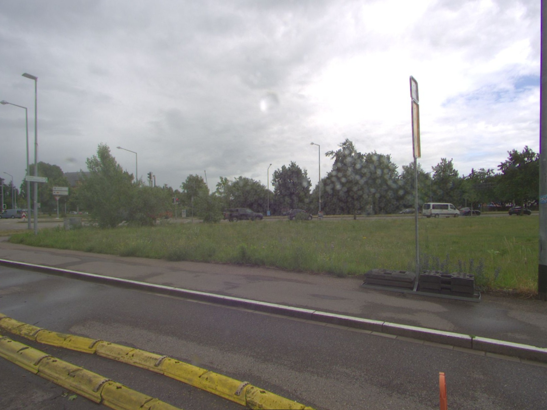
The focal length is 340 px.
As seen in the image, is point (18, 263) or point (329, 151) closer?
point (18, 263)

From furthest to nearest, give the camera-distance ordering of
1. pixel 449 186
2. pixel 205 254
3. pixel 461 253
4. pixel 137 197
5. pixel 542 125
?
pixel 449 186
pixel 137 197
pixel 461 253
pixel 205 254
pixel 542 125

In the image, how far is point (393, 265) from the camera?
7972 mm

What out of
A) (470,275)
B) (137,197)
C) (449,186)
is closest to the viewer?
(470,275)

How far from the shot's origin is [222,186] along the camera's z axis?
231ft

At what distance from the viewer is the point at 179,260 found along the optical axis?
9528 mm

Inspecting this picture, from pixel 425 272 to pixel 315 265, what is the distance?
8.62ft

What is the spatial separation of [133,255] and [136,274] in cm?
310

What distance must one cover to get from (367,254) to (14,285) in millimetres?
8318

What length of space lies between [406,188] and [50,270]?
7754cm

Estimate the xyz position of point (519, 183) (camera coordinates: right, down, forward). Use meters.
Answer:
(37.19, -3.13, 50.35)

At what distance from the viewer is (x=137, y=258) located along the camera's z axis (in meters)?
10.1

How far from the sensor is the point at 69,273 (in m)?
8.37

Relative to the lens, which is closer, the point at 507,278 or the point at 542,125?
the point at 542,125

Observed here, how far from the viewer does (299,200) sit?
254 ft

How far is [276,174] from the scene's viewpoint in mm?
69302

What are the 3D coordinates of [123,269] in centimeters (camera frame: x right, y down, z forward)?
(-378, 156, 847)

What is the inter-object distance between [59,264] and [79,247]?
11.4 ft

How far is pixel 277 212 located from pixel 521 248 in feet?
207

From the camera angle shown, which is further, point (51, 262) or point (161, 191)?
point (161, 191)

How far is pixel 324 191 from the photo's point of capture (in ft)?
235

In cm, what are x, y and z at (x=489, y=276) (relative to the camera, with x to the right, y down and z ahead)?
(384, 123, 590)

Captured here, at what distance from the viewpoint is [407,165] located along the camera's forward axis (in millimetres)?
77747
